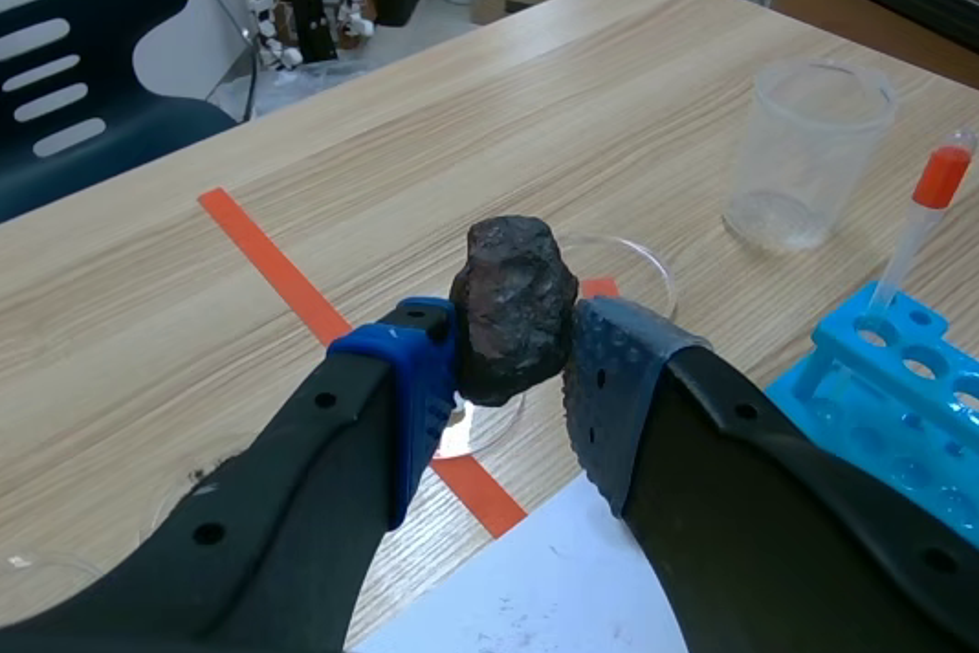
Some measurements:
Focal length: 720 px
the dark rock, width
[A] 2 cm [B] 5 cm
Answer: A
distance the orange tape @ column 464, row 474 and the dark rock @ column 512, row 292
[A] 39 cm [B] 23 cm
Answer: B
Which is further off, the orange tape @ column 464, row 474 or the dark rock?
[A] the orange tape [B] the dark rock
Answer: A
how long the dark rock is? [cm] Roughly is fine.
Answer: 4 cm
